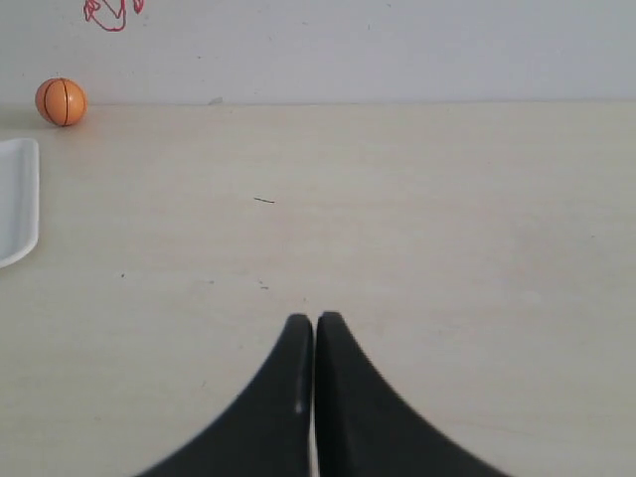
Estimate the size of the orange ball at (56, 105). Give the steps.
Real size ≈ 5.7 cm
Edges: (44, 118), (77, 85)
Size in pixels = √((77 − 44)² + (118 − 85)²) = 47 px
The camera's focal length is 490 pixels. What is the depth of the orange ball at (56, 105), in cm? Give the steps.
Depth = focal length × real size / size in pixels = 490 × 5.7 / 47 = 59.4 cm
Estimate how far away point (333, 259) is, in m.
0.414
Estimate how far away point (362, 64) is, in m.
0.639
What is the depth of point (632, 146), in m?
0.549
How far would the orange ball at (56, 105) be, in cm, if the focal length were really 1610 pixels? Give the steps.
Depth = focal length × real size / size in pixels = 1610 × 5.7 / 47 = 195.3 cm
